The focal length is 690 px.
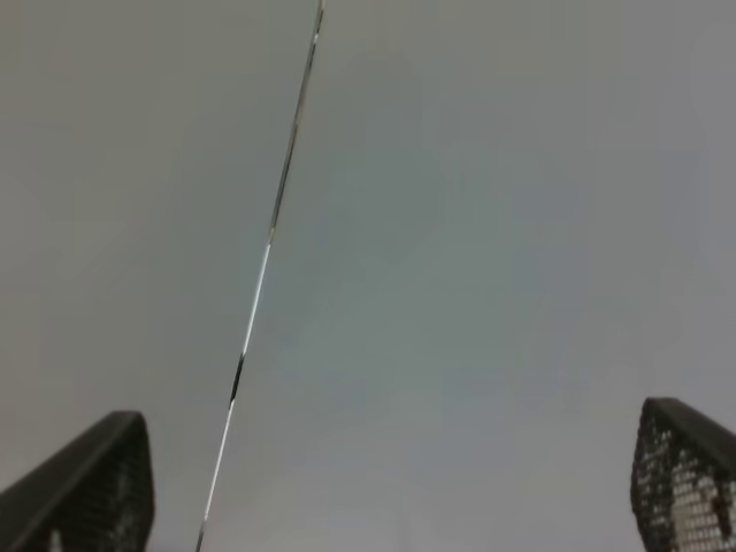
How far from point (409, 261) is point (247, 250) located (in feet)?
0.327

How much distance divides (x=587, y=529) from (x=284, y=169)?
307mm

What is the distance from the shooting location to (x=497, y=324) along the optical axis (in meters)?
0.430

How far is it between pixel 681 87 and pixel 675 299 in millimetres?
124

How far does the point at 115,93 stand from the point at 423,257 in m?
0.204

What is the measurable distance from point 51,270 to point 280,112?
0.586 ft

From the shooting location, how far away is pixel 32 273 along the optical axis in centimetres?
44.3

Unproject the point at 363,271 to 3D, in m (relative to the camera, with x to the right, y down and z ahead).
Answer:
(-0.001, -0.005, 0.425)

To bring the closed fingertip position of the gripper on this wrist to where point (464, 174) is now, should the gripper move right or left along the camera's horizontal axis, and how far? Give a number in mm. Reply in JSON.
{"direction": "right", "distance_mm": 54}

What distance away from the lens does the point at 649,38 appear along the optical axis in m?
0.400

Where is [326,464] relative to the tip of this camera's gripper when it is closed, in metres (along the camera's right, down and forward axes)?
(-0.031, 0.092, 0.344)

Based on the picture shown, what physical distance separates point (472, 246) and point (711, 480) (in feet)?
1.063

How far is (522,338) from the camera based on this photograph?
432 millimetres

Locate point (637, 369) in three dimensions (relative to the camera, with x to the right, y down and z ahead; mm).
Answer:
(169, 55, 434)

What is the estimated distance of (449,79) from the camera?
15.90 inches

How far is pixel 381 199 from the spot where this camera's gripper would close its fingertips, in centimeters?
30.5

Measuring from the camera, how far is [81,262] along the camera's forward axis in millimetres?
437

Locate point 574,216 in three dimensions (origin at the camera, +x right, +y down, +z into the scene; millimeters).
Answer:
(125, -38, 415)

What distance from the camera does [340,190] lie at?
41.4 cm

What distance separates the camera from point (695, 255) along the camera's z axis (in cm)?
41.8

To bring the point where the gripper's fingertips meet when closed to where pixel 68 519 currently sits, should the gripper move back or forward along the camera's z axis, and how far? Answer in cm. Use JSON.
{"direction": "back", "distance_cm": 2.7}

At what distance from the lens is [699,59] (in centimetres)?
40.1
